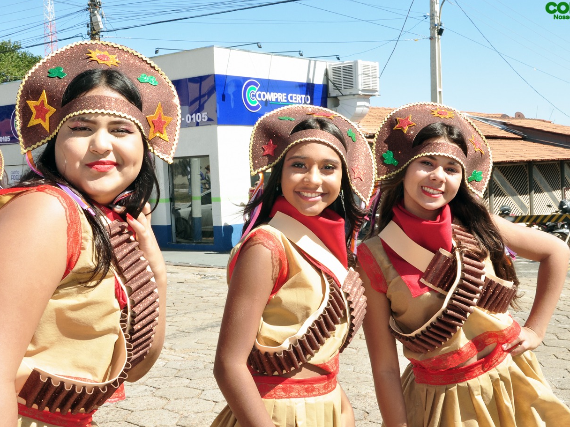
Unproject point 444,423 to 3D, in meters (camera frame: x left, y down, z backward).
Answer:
(-0.63, 0.83, -2.52)

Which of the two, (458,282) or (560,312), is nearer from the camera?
(458,282)

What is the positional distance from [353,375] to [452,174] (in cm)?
331

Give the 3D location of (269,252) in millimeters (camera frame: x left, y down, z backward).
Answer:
(49, 125, -2072)

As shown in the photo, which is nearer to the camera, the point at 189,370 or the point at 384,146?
the point at 384,146

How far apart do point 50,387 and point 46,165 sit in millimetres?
609

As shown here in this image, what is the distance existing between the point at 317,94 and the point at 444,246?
15702 mm

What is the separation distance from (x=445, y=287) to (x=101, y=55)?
1.56 metres

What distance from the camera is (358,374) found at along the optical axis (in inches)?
220

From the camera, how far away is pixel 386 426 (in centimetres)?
246

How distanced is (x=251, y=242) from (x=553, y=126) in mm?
30194

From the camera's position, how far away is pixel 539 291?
2877 millimetres

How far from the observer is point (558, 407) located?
263 cm

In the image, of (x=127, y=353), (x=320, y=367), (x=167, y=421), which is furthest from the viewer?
(x=167, y=421)

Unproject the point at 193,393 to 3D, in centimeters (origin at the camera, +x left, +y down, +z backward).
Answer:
(75, 147, -524)

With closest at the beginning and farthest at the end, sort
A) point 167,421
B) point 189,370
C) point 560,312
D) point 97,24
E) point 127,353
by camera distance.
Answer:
1. point 127,353
2. point 167,421
3. point 189,370
4. point 560,312
5. point 97,24

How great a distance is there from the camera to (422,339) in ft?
8.25

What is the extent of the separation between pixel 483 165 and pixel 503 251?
389 millimetres

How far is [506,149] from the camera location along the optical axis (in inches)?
852

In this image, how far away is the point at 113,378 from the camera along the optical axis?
5.67 feet

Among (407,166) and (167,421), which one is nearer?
(407,166)

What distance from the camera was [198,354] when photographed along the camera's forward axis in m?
6.42

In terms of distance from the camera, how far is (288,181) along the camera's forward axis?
2.29 metres
